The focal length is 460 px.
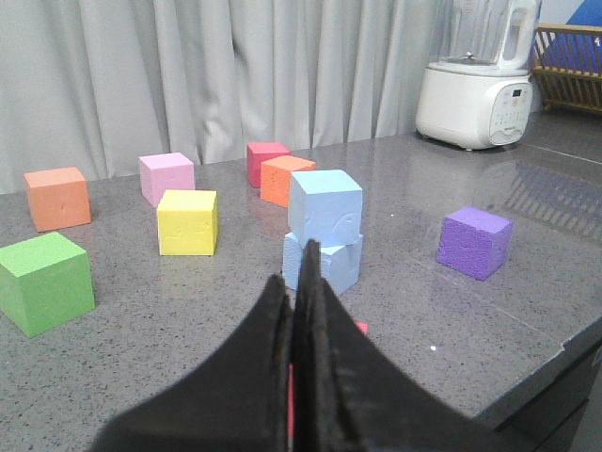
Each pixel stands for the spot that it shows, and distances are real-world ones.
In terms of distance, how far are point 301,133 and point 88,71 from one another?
16.88 inches

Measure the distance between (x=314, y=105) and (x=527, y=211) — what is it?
0.469 meters

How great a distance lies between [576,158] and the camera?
1.027 meters

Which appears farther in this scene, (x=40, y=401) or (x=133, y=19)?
(x=133, y=19)

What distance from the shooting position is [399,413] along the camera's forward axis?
6.4cm

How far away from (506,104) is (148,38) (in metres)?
0.724

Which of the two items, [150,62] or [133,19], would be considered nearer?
[133,19]

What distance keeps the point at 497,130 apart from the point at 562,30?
552 millimetres

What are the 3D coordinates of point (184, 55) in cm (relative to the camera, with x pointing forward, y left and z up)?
(77.5, 19.6, 25.0)

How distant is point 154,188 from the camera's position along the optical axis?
0.656 meters

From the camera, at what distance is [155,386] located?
360 mm

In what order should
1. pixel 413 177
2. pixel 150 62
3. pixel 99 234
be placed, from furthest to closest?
1. pixel 413 177
2. pixel 150 62
3. pixel 99 234

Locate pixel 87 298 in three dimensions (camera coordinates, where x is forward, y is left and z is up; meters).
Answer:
(0.435, 0.201, -0.087)

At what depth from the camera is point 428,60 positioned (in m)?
1.125

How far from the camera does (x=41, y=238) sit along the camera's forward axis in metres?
0.439

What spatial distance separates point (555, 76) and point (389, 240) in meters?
1.131

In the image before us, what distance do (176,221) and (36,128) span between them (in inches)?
12.65

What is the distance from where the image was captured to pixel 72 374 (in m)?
0.367

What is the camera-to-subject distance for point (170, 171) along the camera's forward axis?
65.8 cm

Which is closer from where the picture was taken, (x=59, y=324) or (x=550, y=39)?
(x=59, y=324)

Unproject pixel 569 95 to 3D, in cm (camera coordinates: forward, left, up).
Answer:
(145.3, -83.6, 34.2)

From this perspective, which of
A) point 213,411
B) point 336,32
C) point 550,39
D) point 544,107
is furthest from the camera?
point 544,107

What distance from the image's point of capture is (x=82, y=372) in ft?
1.212
